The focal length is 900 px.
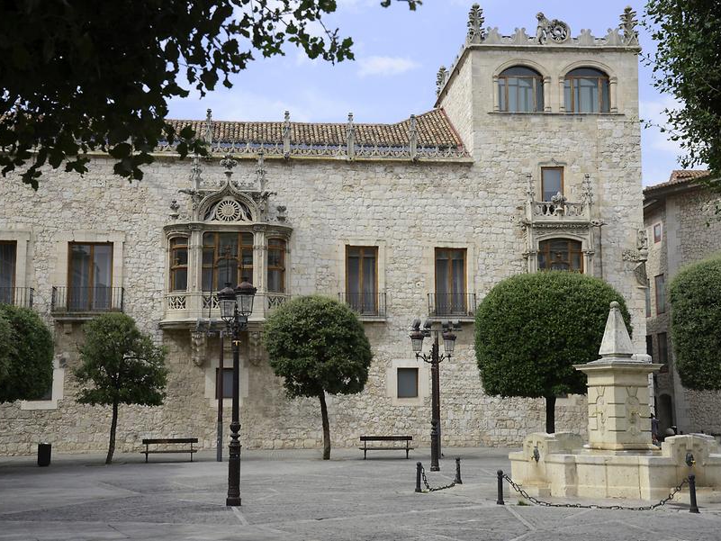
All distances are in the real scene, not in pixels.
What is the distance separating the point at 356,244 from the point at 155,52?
85.1 ft

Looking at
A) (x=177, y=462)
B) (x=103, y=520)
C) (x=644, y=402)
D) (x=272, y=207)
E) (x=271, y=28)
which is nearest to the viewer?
(x=271, y=28)

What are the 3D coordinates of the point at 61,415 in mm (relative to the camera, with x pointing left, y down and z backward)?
(9908, 4805, -29815)

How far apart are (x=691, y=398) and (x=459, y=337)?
39.1ft

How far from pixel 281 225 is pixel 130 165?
2442 centimetres

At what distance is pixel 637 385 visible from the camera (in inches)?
645

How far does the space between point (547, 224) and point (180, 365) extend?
13672mm

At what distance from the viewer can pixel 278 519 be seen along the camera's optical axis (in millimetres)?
13196

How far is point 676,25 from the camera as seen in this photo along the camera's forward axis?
12417mm

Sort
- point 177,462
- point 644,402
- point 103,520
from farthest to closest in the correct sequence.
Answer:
point 177,462, point 644,402, point 103,520

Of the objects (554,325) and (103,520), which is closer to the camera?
(103,520)

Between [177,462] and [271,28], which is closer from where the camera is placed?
[271,28]

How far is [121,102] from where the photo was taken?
6.03 meters

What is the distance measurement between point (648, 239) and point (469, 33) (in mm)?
14819

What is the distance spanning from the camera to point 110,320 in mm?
26471

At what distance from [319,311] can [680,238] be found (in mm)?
18805

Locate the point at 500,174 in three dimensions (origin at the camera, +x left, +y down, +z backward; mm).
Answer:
(-5086, -3488, -32468)

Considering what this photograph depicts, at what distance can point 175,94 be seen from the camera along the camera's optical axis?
21.1ft

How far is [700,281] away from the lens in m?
29.9

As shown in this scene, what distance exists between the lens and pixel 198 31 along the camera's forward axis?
5.96 meters

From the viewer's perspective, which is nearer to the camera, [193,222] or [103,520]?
[103,520]

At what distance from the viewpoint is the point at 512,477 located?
56.1ft

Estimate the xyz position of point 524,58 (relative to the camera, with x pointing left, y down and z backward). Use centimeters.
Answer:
(-599, -777, -3277)
